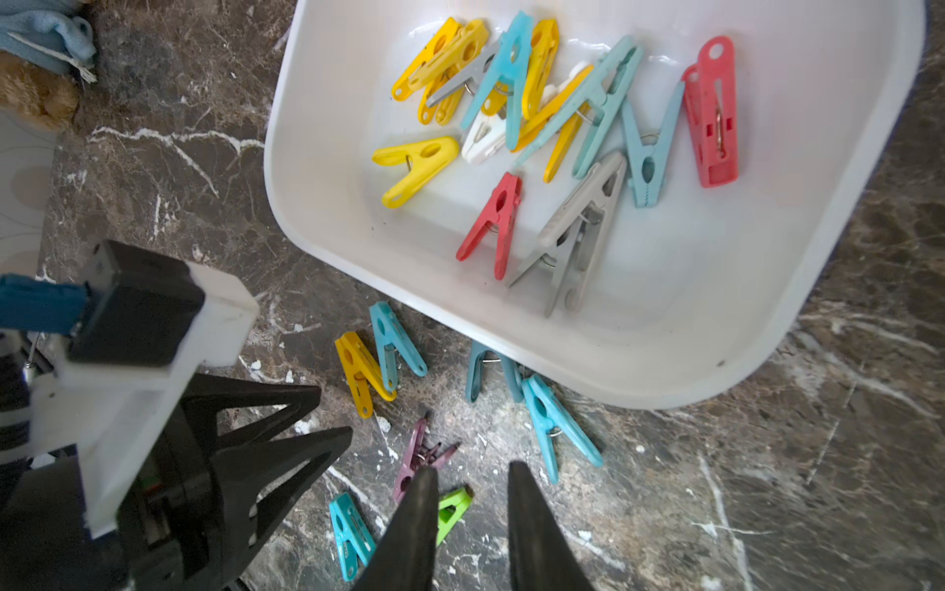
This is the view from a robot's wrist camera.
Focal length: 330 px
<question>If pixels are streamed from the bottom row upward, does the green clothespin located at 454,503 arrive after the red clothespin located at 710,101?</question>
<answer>No.</answer>
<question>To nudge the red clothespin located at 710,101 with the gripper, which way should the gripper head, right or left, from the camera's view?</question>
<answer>Right.</answer>
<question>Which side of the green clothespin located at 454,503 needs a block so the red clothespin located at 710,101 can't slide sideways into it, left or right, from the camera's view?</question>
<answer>Right.</answer>
